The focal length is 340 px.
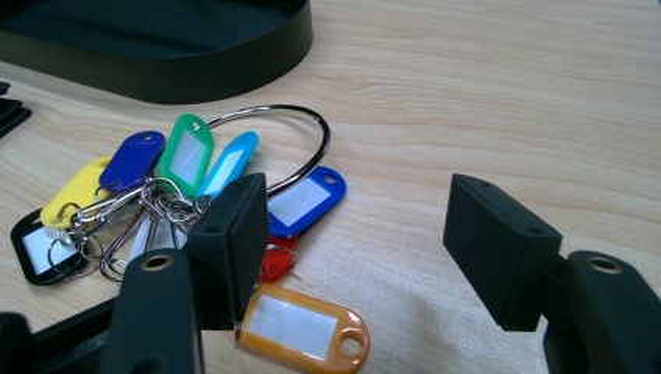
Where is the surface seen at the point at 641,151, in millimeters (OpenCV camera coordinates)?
(149, -17, 161)

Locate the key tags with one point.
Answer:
(186, 194)

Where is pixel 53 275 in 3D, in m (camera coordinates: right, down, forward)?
(-0.104, 0.033, 0.126)

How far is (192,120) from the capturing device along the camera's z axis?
0.17 metres

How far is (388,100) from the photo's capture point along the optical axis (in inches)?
7.74

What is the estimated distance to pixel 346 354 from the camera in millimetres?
107

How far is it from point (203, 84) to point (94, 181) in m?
0.08

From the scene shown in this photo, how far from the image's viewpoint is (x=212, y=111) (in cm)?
19.8

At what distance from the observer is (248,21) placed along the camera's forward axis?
0.27m

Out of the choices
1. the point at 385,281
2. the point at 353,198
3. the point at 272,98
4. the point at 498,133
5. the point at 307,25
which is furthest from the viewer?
the point at 307,25

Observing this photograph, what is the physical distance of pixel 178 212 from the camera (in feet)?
0.41

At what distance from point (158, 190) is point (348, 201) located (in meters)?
0.08

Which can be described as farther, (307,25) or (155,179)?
(307,25)

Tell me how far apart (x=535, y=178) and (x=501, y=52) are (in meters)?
0.12

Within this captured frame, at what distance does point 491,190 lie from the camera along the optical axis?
87 millimetres

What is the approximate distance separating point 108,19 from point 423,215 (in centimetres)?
31.5

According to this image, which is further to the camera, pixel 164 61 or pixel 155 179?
pixel 164 61

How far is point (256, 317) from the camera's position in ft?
0.37
